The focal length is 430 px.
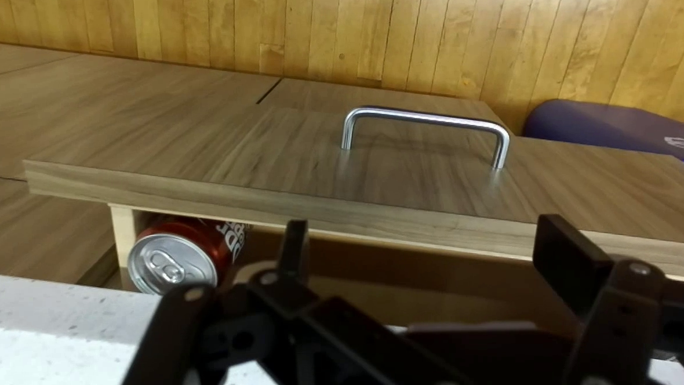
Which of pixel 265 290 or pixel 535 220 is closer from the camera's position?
pixel 265 290

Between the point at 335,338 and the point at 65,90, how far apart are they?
0.747 metres

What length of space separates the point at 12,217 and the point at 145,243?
181 millimetres

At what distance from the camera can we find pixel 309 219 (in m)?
0.224

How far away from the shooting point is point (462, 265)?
0.365 m

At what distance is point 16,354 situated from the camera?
213 millimetres

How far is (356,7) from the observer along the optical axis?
3.006ft

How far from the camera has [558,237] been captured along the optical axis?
14.4 cm

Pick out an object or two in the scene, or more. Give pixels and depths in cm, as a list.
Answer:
- countertop (32, 342): 20.9 cm
- red can (183, 254): 23.9 cm

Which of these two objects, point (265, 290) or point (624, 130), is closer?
point (265, 290)

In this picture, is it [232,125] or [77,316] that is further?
[232,125]

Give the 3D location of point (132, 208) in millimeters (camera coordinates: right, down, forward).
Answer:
(-119, 9, 243)

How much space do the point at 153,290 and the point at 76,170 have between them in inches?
3.18

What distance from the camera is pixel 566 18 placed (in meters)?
0.895

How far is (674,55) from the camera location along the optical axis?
0.912 m

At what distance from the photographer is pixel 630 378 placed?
0.072 m

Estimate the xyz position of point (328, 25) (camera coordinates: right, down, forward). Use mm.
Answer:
(-29, -368, 935)

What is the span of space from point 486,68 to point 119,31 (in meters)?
0.838
